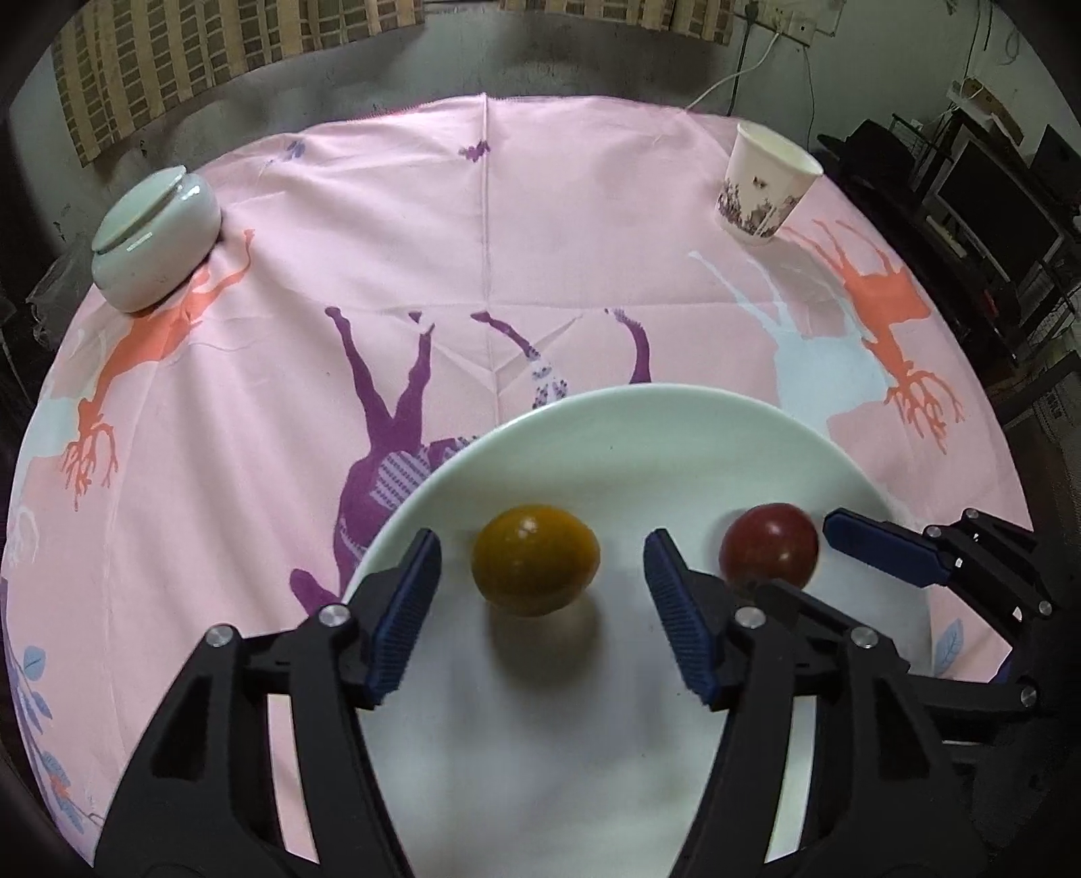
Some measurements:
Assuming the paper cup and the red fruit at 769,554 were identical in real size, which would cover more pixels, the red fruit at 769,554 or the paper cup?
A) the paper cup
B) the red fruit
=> B
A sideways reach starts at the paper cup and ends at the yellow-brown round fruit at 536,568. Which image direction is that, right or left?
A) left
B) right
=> A
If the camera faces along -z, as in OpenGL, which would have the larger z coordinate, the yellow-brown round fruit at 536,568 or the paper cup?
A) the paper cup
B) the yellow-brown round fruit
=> B
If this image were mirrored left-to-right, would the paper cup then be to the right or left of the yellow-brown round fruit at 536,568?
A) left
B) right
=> A
